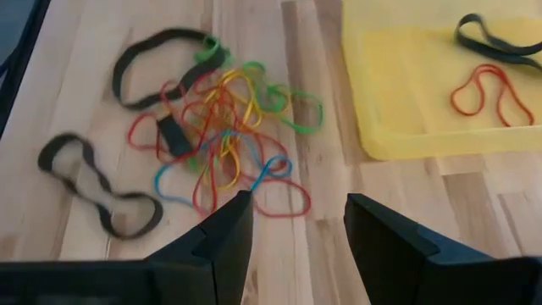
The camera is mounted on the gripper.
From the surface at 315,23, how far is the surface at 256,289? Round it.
Around 12 inches
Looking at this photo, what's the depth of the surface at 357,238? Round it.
Around 4 inches
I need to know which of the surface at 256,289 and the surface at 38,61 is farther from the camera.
The surface at 38,61
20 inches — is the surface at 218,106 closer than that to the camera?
Yes
